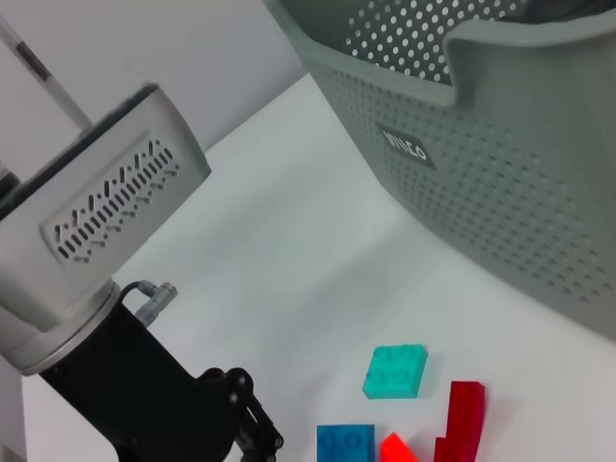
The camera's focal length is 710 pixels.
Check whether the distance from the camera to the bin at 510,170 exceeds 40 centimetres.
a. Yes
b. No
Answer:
b. No
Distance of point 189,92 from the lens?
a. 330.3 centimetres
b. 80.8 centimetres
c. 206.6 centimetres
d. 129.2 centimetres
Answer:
b. 80.8 centimetres
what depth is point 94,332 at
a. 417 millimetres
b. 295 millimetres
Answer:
b. 295 millimetres
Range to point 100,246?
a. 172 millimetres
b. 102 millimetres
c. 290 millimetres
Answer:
c. 290 millimetres
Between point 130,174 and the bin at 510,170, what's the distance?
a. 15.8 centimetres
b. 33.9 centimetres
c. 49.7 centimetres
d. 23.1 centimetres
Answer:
a. 15.8 centimetres
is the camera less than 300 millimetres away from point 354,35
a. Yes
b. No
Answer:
b. No
